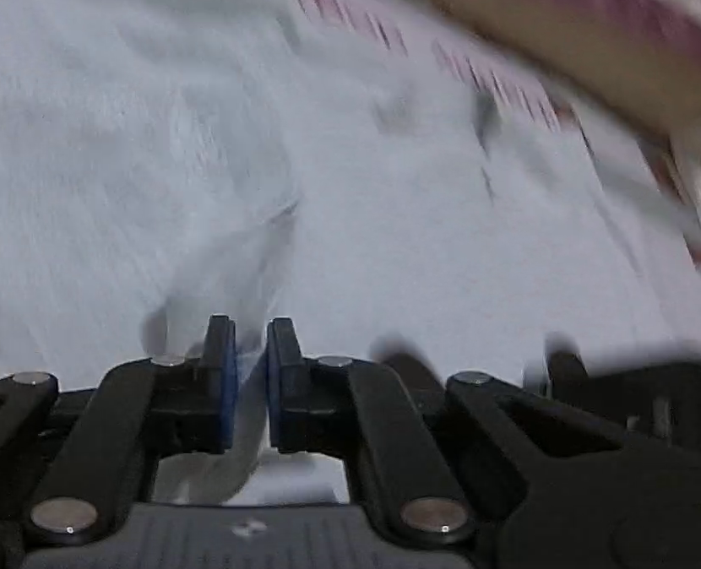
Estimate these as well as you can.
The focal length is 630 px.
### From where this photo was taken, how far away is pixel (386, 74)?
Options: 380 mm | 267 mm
380 mm

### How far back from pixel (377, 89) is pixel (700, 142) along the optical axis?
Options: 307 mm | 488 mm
307 mm

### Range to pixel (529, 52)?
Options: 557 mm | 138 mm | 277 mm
557 mm

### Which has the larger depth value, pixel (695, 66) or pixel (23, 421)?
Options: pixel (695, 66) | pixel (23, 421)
pixel (695, 66)

